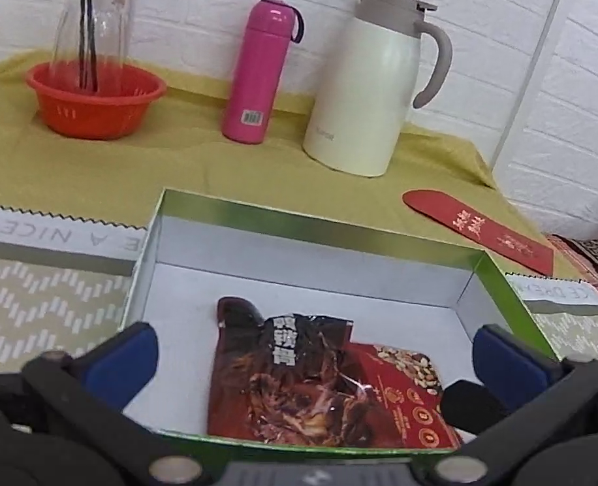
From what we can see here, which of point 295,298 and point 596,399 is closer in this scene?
point 596,399

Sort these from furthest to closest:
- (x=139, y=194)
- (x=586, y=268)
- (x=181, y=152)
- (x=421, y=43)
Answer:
(x=586, y=268) → (x=421, y=43) → (x=181, y=152) → (x=139, y=194)

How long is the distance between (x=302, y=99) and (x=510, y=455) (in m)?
0.70

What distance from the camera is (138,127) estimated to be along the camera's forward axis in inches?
23.41

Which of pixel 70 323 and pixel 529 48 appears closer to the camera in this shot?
pixel 70 323

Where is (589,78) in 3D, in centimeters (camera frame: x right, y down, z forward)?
(56.8, -31.6, 78.9)

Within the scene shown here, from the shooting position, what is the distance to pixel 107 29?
0.51 m

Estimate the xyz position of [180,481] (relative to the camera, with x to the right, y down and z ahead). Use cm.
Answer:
(-1.6, 3.3, 5.9)

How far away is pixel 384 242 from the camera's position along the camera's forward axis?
39.4 centimetres

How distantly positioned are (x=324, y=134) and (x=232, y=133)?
13.1 centimetres

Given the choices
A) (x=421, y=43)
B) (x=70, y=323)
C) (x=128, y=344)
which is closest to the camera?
(x=128, y=344)

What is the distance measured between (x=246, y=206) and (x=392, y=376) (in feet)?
0.54

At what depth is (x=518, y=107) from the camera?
0.80 meters

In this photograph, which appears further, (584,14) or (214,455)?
(584,14)

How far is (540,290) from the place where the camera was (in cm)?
52.6

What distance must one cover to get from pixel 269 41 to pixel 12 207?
391 mm

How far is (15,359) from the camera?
10.32 inches

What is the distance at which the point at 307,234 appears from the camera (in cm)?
38.2

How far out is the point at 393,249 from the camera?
15.67 inches

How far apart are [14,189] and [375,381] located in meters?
0.37

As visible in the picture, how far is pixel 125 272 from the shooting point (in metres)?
0.36

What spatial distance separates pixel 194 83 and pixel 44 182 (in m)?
0.32

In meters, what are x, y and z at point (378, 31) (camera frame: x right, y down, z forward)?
(0.104, -0.279, 0.595)
